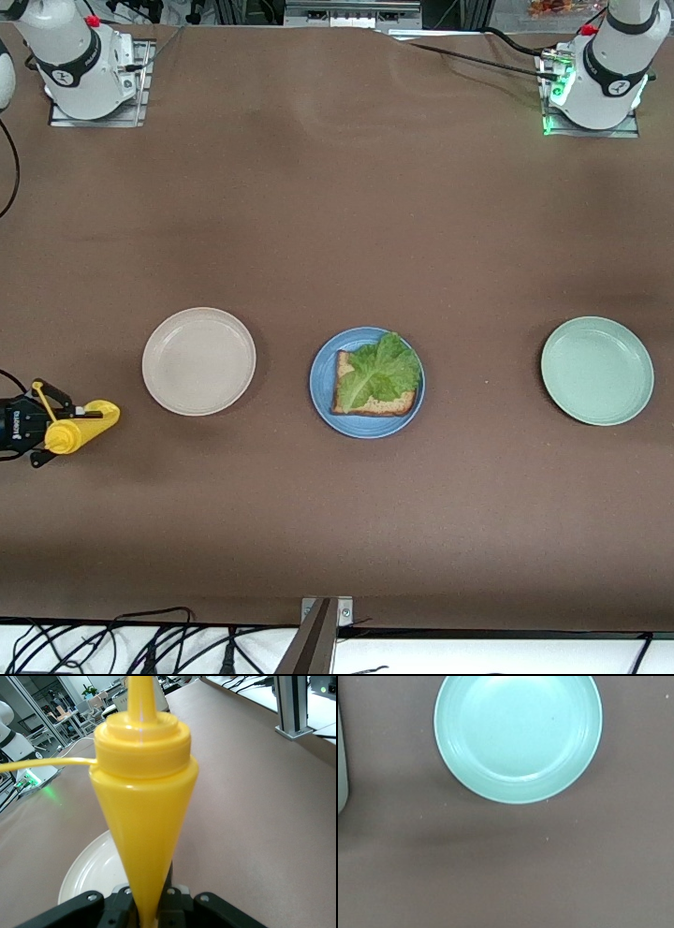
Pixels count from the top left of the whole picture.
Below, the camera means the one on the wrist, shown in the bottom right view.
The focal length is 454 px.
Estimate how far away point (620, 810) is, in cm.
58.4
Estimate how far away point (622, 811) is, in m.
0.585
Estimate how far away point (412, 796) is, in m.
0.567
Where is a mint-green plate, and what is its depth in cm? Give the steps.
Pixel: (518, 719)
Endpoints: (434, 719), (602, 719)
Size in pixels = 602 - 434 = 168 px
Physical size ~ 20.0 cm
Depth = focal length * physical size / size in pixels = 454 * 20.0 / 168 = 54.0 cm
